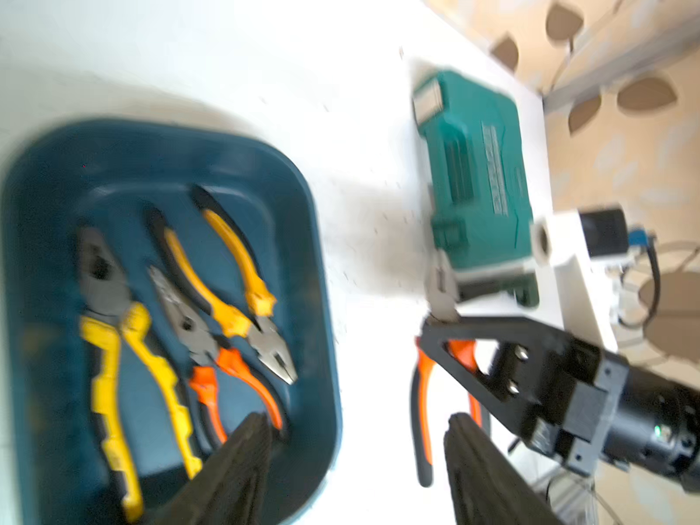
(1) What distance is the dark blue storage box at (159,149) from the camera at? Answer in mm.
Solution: around 194 mm
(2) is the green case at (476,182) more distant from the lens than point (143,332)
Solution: yes
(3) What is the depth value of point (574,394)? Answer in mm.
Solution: around 154 mm
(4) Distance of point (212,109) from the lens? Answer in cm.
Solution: around 25.8 cm
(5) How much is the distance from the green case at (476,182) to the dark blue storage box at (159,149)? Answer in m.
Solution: around 0.339 m
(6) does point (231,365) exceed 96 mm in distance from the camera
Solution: yes
